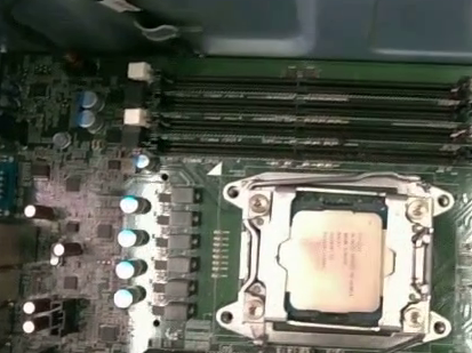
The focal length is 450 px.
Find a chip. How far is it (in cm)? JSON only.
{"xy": [333, 256], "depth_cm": 19.6}
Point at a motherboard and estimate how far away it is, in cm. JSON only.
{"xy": [249, 219], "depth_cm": 20.2}
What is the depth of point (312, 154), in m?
0.204
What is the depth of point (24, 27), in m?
0.173
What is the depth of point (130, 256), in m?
0.206
